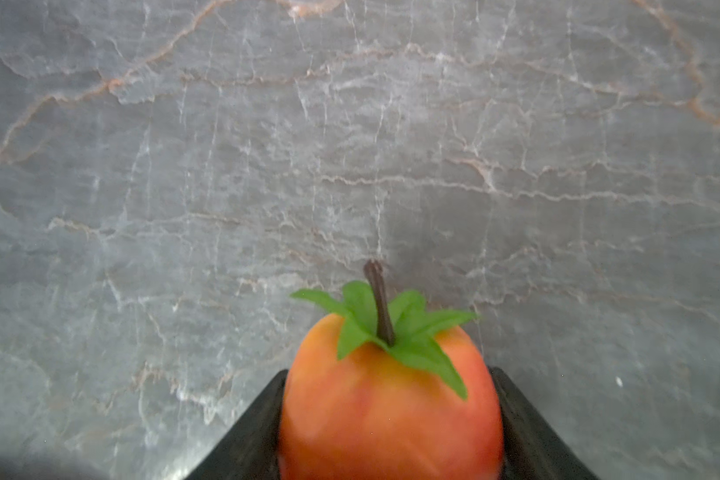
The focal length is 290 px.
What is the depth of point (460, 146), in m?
0.122
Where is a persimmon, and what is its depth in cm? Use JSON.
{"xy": [366, 433], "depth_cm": 6.2}
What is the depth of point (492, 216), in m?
0.116
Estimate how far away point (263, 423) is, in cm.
7.0
